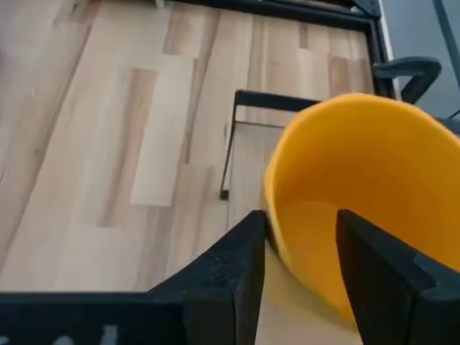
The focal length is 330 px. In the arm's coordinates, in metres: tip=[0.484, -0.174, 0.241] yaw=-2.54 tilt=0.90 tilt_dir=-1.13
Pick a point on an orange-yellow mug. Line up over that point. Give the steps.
Orange-yellow mug: pixel (367, 158)
Going straight down, the gripper lands at: (233, 308)
Offset right in the picture ≈ 0.040 m
Offset up in the picture ≈ 0.043 m
Picture right, in the arm's axes = (cos(yaw), sin(yaw)) = (cos(-2.54), sin(-2.54)) = (-0.824, -0.566)
Picture up, in the arm's axes = (-sin(yaw), cos(yaw)) = (0.566, -0.824)
Move = offset right × picture right + offset up × picture up = 0.040 × (-0.824, -0.566) + 0.043 × (0.566, -0.824) = (-0.009, -0.058) m
Target = tip + move = (0.484, -0.174) + (-0.009, -0.058) = (0.475, -0.232) m
Length of the move = √((-0.009)² + (-0.058)²) = 0.059 m
Lined up before the move (within 0.02 m)? 0.059 ≥ 0.02, so no
